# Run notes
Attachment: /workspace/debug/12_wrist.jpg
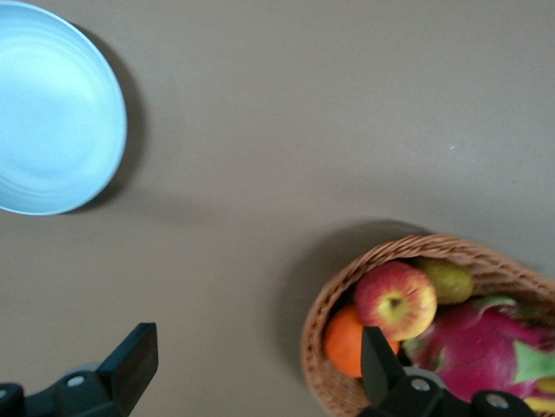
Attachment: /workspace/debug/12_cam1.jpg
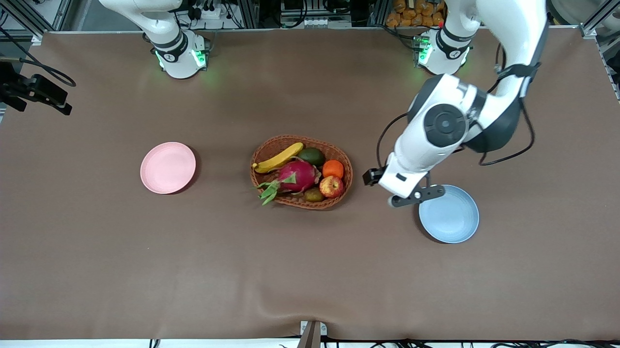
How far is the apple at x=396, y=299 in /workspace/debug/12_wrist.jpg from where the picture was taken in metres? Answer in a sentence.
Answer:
Relative to the camera, the apple at x=396, y=299 in /workspace/debug/12_wrist.jpg sits at a depth of 0.308m.
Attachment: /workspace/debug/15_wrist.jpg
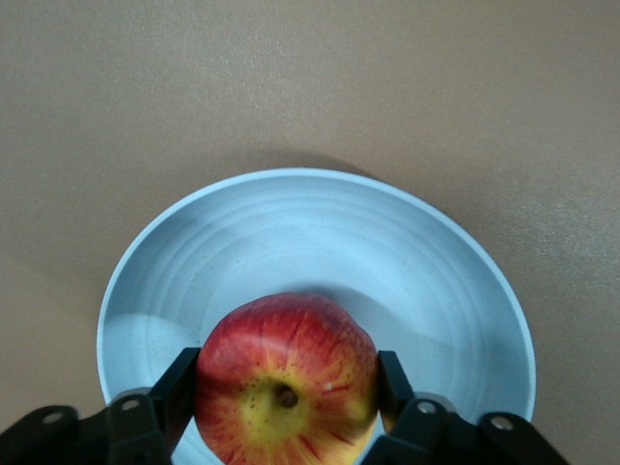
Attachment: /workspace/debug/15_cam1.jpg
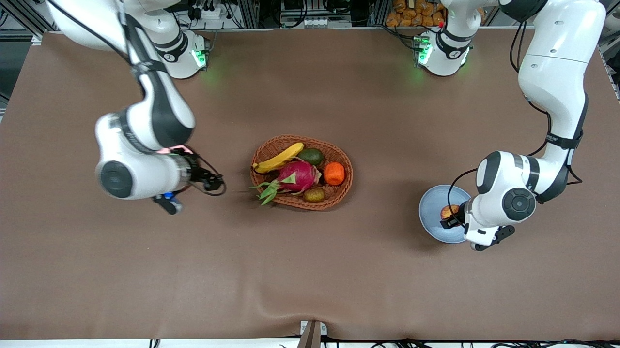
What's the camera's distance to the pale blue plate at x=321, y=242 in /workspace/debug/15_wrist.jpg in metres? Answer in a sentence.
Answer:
The image puts the pale blue plate at x=321, y=242 in /workspace/debug/15_wrist.jpg at a depth of 0.174m.
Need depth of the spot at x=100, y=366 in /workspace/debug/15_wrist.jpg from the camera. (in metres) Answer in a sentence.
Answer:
The camera is separated from the spot at x=100, y=366 in /workspace/debug/15_wrist.jpg by 0.178m.
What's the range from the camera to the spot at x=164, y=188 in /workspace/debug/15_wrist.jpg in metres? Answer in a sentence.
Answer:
The spot at x=164, y=188 in /workspace/debug/15_wrist.jpg sits 0.183m from the camera.
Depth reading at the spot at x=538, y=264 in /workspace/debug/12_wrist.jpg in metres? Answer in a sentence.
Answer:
The z-distance from the camera to the spot at x=538, y=264 in /workspace/debug/12_wrist.jpg is 0.403m.
